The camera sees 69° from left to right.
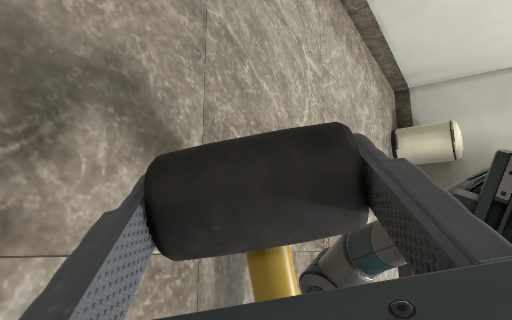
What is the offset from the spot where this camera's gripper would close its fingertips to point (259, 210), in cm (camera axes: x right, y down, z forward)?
(0.2, 1.5, -4.5)

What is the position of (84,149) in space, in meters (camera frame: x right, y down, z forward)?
(-0.225, -0.014, 0.489)

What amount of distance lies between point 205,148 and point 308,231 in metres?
0.06

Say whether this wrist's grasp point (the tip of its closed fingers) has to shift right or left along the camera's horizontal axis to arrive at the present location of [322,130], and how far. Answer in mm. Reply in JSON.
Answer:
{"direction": "right", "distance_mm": 32}

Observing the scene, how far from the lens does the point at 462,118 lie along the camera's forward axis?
2.44 m

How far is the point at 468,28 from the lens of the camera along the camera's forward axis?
1939 mm

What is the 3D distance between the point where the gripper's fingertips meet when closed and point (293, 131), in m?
0.04

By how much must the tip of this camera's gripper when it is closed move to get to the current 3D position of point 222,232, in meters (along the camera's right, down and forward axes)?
(-0.014, 0.025, -0.041)

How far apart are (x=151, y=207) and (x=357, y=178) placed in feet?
0.30

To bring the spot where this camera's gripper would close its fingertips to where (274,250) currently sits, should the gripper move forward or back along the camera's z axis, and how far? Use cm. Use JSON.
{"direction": "back", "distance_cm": 2.4}

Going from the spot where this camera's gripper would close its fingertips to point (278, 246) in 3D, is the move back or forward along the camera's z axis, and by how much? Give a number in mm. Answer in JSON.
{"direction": "back", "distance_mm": 27}

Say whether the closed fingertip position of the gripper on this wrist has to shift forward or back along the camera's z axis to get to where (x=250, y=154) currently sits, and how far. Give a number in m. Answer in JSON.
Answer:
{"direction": "back", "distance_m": 0.039}

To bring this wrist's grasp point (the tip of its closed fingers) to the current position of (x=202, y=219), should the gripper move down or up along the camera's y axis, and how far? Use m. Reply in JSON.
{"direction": "down", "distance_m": 0.019}

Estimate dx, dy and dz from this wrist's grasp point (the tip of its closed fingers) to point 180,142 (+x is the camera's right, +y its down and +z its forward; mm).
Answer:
(-131, -38, 443)

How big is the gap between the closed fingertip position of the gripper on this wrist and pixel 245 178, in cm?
4.4

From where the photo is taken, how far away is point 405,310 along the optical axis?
67 millimetres

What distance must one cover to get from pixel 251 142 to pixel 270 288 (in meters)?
0.07

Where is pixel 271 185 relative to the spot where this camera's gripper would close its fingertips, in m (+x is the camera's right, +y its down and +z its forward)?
(0.007, 0.004, -0.046)

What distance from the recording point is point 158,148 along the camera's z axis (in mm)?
604

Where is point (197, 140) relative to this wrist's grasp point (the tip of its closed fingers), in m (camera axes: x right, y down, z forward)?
(-0.108, -0.043, 0.484)
